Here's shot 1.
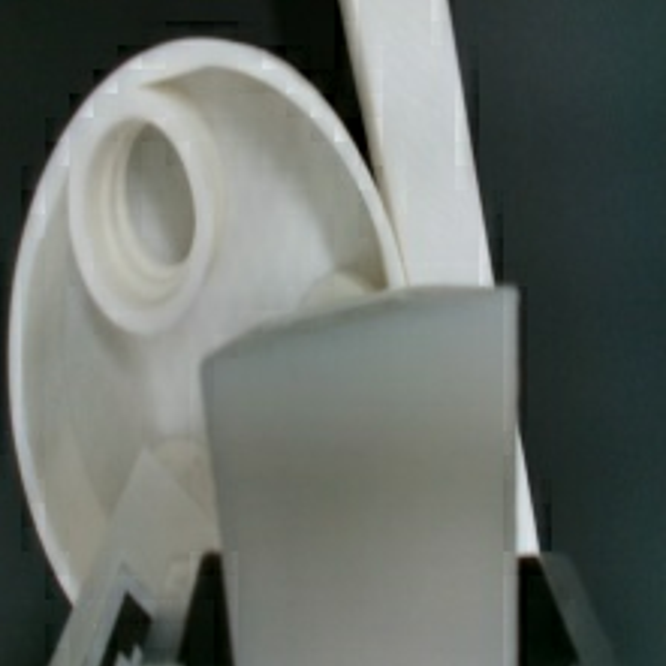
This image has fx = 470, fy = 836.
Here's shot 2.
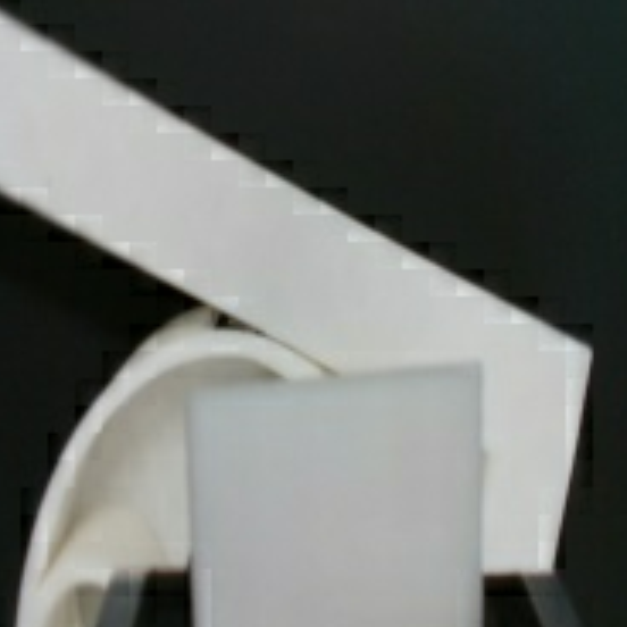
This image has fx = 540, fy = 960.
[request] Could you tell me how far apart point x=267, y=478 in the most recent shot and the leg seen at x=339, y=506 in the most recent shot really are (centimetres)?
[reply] 1.0 cm.
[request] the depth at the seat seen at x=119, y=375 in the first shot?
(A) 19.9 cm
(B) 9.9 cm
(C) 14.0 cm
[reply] (C)
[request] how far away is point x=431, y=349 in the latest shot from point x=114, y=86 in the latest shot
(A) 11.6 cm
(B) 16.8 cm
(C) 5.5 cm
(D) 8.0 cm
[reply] (D)
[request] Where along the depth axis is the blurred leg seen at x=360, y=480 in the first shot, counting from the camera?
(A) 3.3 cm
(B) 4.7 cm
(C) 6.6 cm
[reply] (C)
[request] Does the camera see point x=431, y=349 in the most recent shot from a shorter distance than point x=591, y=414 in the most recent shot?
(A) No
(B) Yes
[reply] (B)
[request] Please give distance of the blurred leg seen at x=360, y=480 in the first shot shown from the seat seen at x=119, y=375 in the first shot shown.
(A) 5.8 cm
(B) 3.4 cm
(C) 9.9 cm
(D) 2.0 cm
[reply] (C)
